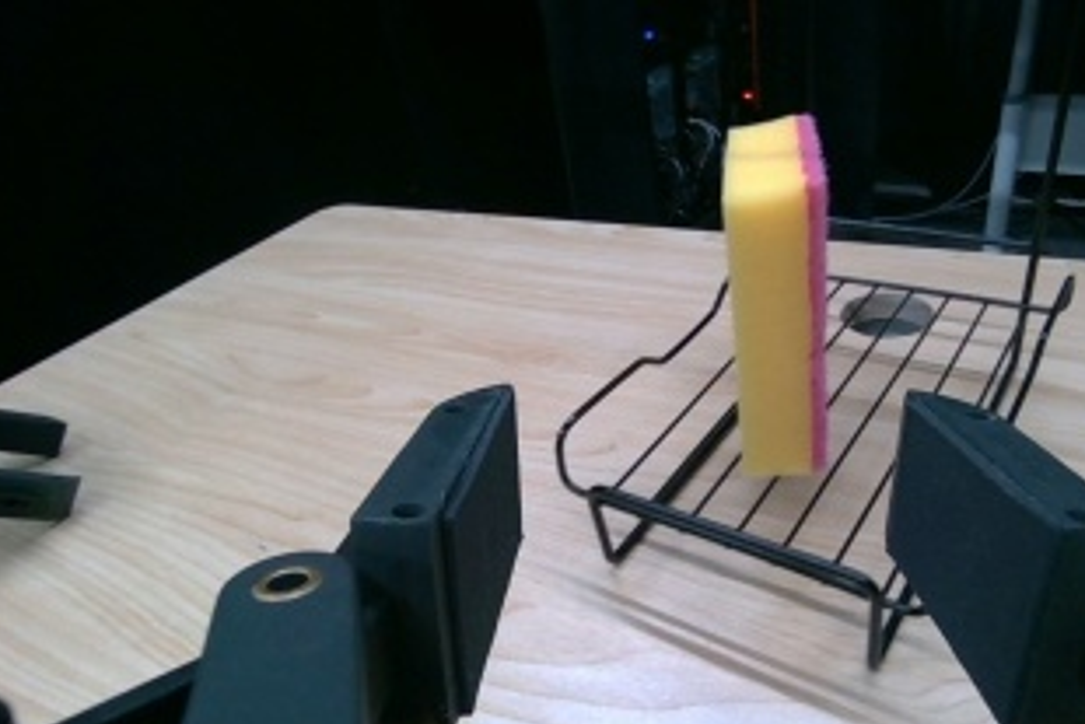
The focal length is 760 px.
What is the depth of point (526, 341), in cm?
45.9
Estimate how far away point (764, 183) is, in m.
0.220
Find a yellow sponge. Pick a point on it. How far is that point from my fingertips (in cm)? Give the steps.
Where the fingertips would meet: at (702, 478), depth ≈ 11.2 cm
Yellow sponge: at (775, 183), depth ≈ 21.8 cm
Forward = object depth - fingertip depth = 21.8 - 11.2 = 10.6 cm
Right of the fingertips ≈ 3.0 cm
Down from the fingertips ≈ -7.7 cm
Distance = √(forward² + right² + down²) = √(10.6² + 3.0² + (-7.7)²) = 13.4 cm
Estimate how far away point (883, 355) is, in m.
0.392
